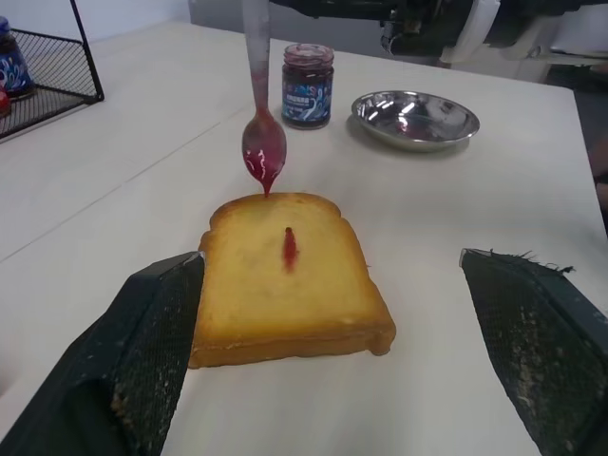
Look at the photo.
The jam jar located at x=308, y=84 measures 5 cm across.
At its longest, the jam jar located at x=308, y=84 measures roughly 9 cm.
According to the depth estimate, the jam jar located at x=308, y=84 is 39 cm from the camera.
